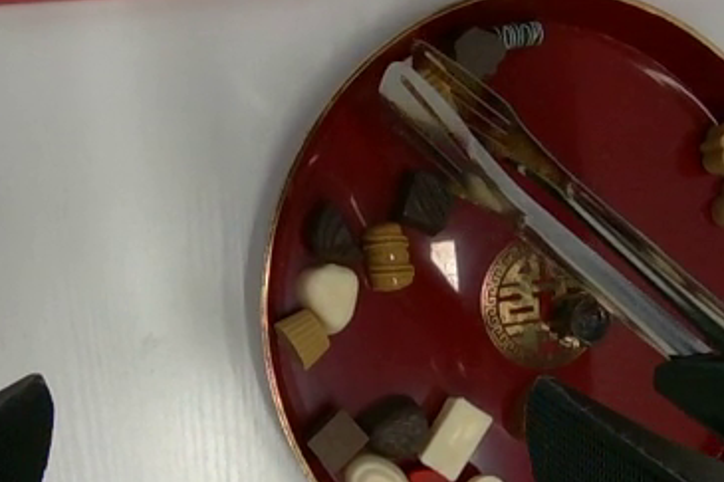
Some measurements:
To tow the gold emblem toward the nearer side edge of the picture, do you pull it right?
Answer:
yes
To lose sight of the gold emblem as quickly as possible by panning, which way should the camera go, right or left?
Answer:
left
